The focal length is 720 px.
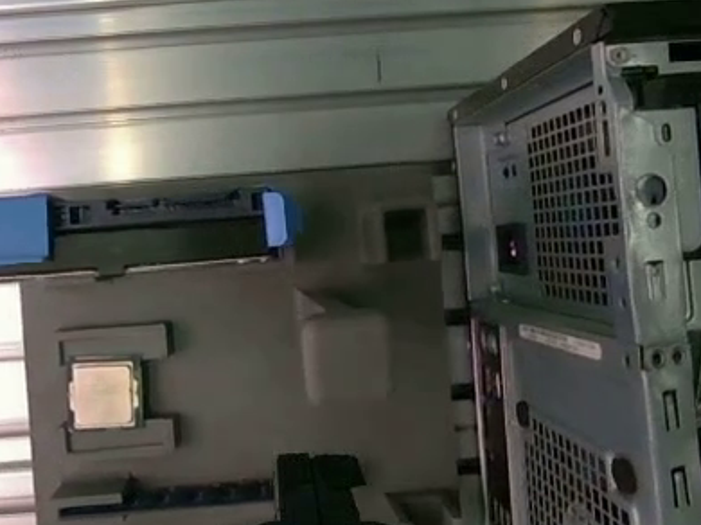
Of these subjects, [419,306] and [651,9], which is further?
[419,306]

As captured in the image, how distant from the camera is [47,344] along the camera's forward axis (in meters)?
0.354

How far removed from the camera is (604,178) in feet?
0.767

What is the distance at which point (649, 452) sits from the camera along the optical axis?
8.75 inches

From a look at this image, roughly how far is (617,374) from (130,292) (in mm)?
232

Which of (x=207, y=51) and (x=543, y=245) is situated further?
(x=207, y=51)

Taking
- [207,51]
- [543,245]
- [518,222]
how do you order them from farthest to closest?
[207,51]
[518,222]
[543,245]

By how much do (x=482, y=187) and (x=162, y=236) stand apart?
206 millimetres

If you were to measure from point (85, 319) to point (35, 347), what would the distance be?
0.030m

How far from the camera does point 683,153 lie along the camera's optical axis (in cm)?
22.3

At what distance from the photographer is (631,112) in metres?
0.219

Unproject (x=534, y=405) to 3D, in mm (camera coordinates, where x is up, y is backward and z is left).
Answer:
(-58, -306, -74)

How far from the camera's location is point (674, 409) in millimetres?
223

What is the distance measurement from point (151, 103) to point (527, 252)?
204 millimetres

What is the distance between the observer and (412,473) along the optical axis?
384mm

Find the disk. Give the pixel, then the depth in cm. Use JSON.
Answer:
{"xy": [112, 238], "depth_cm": 21.6}

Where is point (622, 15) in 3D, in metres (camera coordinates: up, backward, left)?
(0.074, -0.217, -0.081)

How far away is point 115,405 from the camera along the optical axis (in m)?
0.348
